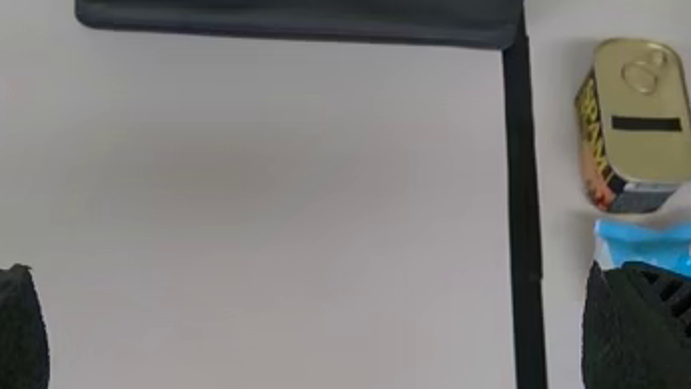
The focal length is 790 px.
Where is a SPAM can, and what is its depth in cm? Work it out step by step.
Position in the image: (638, 132)
Opposite edges: (628, 38), (645, 212)
Size in the image = √((645 − 628)² + (212 − 38)²) = 175 px
Real size ≈ 10.9 cm
Depth = focal length × real size / size in the image = 790 × 10.9 / 175 = 49.2 cm
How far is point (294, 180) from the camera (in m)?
0.489
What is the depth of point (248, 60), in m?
0.522
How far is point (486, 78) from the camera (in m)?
0.526
